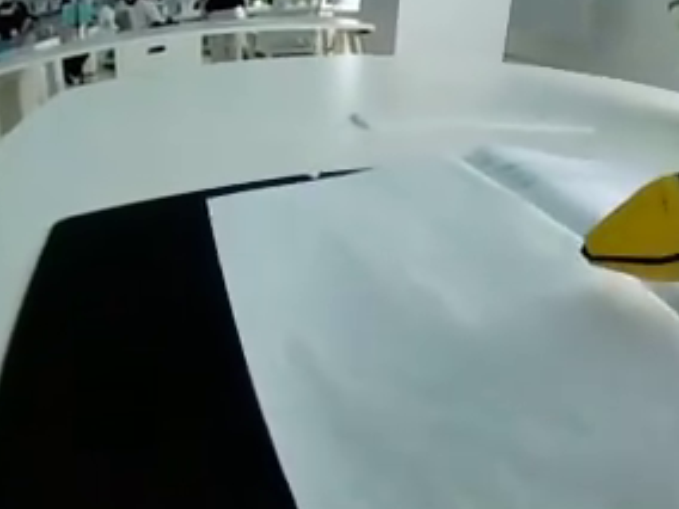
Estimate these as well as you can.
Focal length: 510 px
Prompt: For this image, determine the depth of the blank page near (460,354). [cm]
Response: 18 centimetres from the camera.

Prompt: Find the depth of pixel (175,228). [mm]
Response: Roughly 288 millimetres.

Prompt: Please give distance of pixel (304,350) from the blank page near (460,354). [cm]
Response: My estimate is 6 centimetres.

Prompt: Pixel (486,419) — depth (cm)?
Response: The camera is 15 centimetres from pixel (486,419).

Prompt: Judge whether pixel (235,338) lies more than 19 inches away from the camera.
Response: nope

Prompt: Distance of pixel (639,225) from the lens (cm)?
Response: The camera is 16 centimetres from pixel (639,225).

